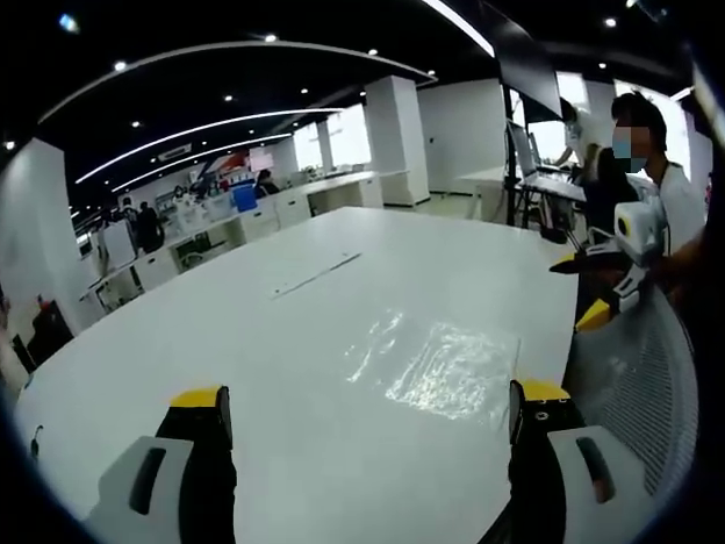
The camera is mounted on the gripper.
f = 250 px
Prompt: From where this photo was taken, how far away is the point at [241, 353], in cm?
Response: 39.0

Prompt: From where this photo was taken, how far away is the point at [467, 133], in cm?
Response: 416.9

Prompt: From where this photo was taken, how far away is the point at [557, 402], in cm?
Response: 6.4

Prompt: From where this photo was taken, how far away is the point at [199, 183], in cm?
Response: 445.6

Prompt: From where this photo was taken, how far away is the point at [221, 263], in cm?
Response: 85.9

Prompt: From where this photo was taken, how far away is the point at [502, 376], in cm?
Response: 27.2

